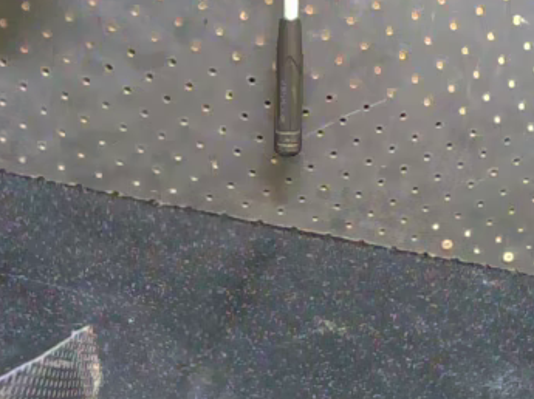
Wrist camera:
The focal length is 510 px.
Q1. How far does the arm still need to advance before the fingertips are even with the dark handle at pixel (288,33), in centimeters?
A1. ~23.8 centimeters

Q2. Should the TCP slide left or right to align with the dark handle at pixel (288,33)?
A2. left

